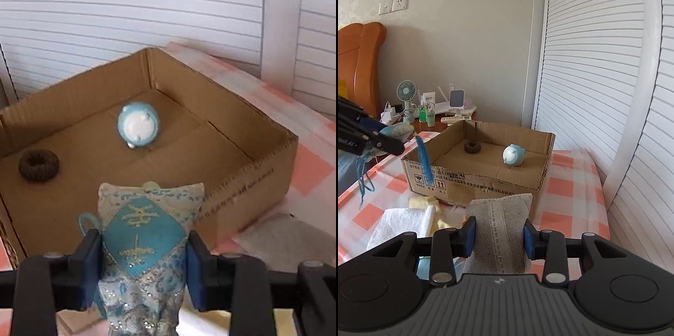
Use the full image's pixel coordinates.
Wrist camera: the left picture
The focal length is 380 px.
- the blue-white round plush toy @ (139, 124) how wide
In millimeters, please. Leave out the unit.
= 45
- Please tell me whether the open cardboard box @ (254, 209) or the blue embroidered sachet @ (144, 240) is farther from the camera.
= open cardboard box
